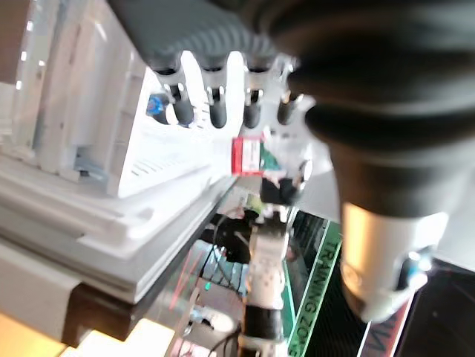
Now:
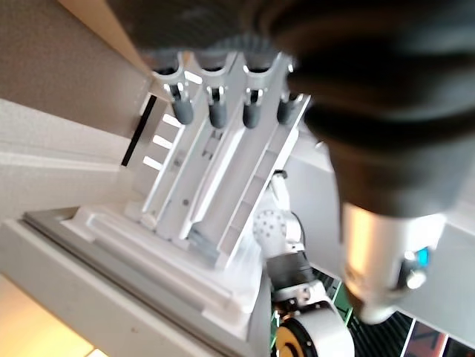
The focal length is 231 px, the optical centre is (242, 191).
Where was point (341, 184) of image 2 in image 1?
on the gripper
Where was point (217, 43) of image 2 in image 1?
on the gripper
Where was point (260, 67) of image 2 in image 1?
on the gripper
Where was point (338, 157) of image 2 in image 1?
on the gripper
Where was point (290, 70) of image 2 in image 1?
on the gripper
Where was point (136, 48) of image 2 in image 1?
on the gripper
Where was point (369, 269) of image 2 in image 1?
on the gripper
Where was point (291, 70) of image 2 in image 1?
on the gripper
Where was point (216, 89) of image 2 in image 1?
on the gripper
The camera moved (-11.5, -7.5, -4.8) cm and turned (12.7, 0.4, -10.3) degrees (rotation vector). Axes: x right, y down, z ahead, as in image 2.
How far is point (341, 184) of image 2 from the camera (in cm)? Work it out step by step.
Same point in image 1: it moves with the camera, so can't triangulate
Depth by eye ≈ 8.4 cm
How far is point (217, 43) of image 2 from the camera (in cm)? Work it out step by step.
Same point in image 1: it moves with the camera, so can't triangulate
Depth by eye ≈ 7.8 cm
